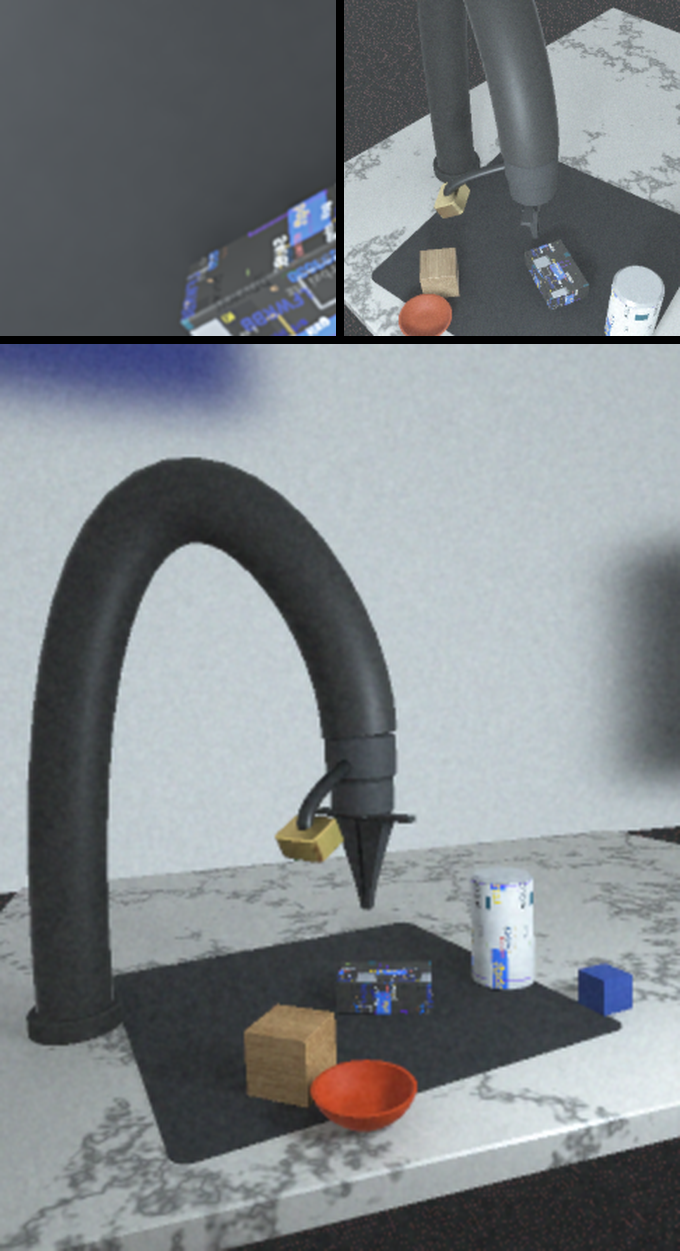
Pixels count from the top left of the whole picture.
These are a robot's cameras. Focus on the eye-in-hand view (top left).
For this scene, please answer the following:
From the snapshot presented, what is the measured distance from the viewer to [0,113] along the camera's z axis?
207mm

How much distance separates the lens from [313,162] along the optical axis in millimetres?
200

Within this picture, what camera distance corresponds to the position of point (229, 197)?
21.0cm

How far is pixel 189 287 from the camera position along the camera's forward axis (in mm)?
211

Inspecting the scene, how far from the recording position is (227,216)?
0.214m

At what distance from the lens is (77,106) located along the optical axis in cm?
20.2

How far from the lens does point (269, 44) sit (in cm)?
18.5

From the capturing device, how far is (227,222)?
0.215 meters
